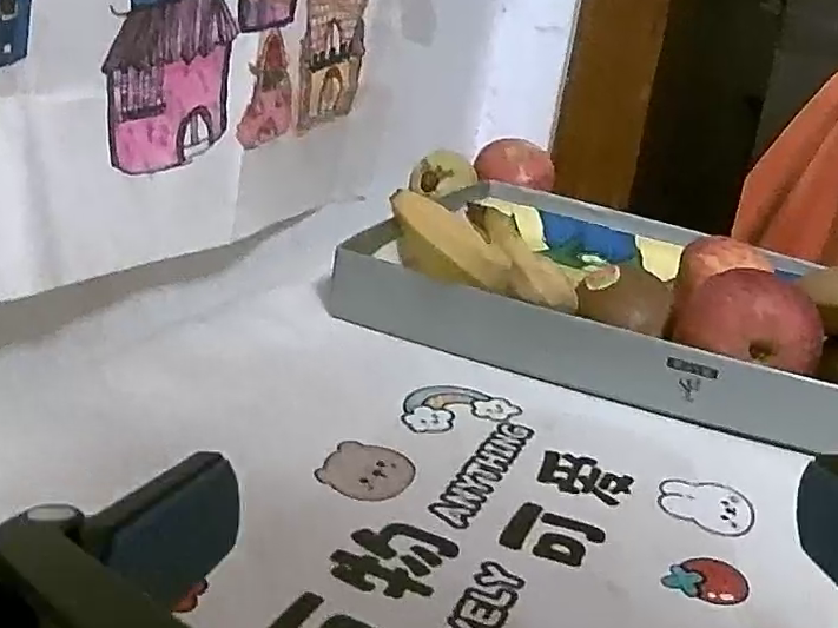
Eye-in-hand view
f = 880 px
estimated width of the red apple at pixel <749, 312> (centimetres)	4.3
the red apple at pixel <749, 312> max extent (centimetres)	6.6
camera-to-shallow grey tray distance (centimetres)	37.7
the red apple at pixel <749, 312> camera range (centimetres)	38.9
